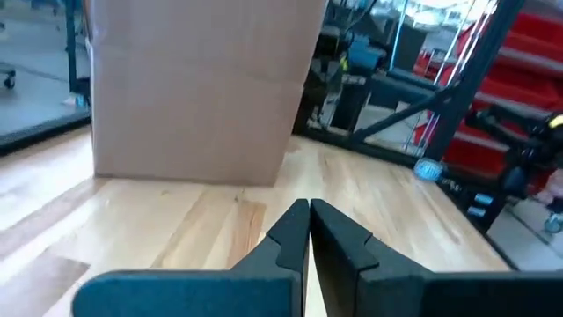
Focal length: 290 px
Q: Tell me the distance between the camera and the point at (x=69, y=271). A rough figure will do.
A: 23 cm.
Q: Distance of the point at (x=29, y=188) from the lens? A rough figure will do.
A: 29 cm.
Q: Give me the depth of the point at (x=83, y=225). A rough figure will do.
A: 27 cm.
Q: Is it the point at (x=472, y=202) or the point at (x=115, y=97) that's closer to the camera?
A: The point at (x=115, y=97).
